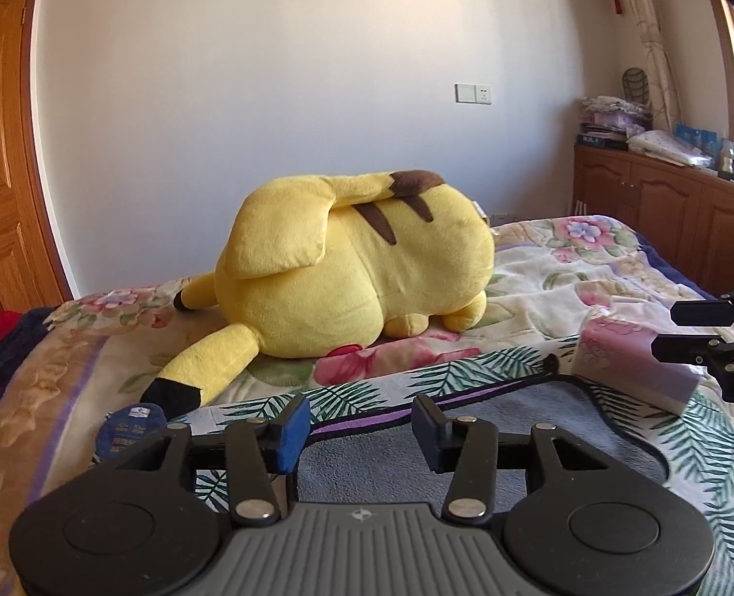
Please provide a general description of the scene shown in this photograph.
The photograph shows a bedroom in which a large yellow plush toy with brown stripes lies on a bed covered with floral fabric. In front of the toy are a grey cloth, a leaf-patterned cloth and a pink package, with a black gripper visible at the bottom of the view. A pale wall, a wooden door and a wooden cabinet with items on top appear in the background.
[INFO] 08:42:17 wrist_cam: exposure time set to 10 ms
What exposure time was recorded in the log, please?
The recorded exposure time was 10 ms.
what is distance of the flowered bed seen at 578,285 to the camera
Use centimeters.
57.0 centimeters.
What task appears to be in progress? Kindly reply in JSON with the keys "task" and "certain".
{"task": "possibly handling the grey cloth on the bed", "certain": false}
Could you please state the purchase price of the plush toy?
The price of the plush toy cannot be determined from the photograph.
